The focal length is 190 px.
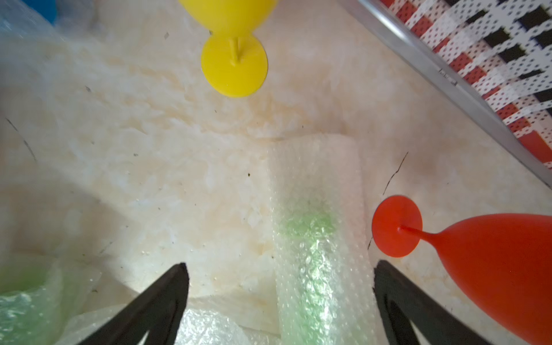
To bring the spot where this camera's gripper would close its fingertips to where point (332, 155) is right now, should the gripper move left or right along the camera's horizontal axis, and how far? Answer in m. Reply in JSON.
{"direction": "right", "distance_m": 0.044}

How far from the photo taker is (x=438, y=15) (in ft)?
0.881

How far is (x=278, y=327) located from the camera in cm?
22.4

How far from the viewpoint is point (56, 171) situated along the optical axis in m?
0.195

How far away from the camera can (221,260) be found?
219mm

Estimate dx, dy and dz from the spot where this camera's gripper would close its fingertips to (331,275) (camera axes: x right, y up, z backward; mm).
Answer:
(42, -29, -60)

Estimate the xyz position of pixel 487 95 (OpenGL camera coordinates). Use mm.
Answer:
(335, 111, -307)

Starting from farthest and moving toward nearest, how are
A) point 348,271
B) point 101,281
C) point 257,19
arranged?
point 101,281 → point 348,271 → point 257,19

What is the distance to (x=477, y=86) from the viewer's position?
0.308m

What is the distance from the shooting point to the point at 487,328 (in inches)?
10.98

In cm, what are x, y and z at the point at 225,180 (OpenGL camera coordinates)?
(-6.1, -1.2, -22.3)

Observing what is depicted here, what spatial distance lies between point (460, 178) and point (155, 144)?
1.325 feet

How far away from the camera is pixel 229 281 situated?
0.723 ft

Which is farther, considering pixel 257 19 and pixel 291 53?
pixel 291 53

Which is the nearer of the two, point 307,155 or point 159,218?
point 307,155

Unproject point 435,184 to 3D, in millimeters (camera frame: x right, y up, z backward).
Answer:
(220, -20, -270)

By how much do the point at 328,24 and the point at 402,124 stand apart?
6.21 inches

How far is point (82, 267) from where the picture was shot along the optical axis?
189 millimetres

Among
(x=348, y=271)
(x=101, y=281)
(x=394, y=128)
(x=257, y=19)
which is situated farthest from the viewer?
(x=394, y=128)

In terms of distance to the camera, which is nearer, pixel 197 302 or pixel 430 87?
pixel 197 302

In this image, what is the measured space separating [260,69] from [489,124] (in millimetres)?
357

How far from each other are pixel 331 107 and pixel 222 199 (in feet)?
0.564

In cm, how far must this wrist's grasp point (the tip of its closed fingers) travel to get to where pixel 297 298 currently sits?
9.2

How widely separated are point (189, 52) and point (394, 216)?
1.031ft

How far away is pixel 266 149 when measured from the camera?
23.1 cm

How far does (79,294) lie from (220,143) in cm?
18.5

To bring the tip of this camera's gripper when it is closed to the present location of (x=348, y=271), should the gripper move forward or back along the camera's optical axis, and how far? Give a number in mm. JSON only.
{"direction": "forward", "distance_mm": 61}
